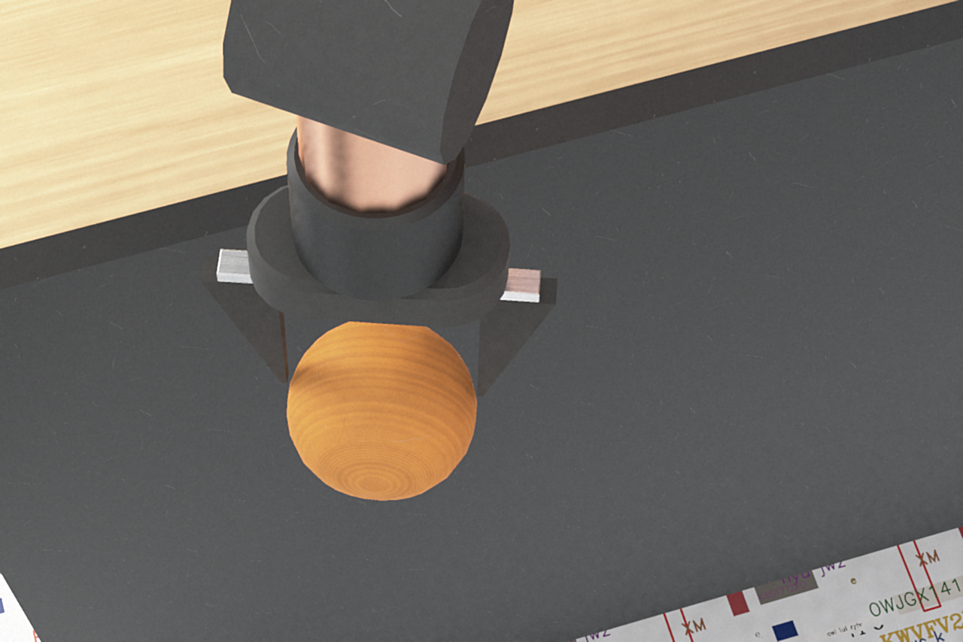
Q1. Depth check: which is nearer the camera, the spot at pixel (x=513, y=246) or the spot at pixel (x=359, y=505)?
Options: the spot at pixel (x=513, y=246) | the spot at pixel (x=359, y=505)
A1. the spot at pixel (x=513, y=246)

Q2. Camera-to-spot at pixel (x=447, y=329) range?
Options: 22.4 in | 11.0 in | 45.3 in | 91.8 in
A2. 45.3 in

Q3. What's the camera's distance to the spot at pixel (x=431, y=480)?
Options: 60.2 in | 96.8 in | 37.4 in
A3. 37.4 in

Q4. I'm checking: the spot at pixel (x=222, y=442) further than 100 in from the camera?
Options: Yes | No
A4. No

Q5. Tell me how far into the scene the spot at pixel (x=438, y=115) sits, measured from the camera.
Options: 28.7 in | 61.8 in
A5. 28.7 in

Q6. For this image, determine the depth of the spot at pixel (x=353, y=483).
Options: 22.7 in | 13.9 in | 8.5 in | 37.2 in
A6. 37.2 in

